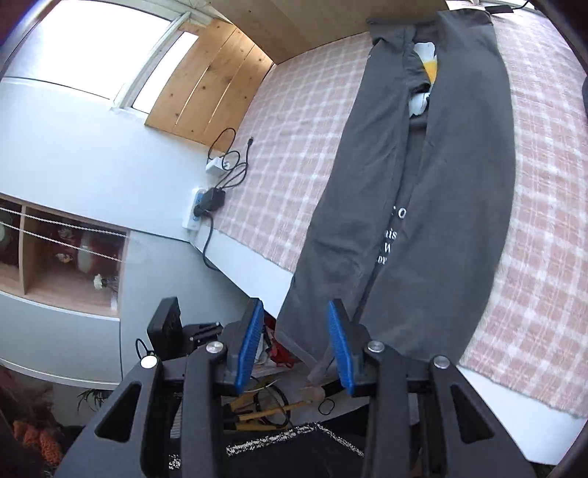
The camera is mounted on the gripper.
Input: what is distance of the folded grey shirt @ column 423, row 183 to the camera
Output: 221 mm
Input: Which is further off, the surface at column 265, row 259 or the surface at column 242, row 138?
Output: the surface at column 242, row 138
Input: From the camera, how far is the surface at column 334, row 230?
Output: 297 mm
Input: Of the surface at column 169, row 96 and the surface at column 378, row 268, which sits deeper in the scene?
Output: the surface at column 169, row 96
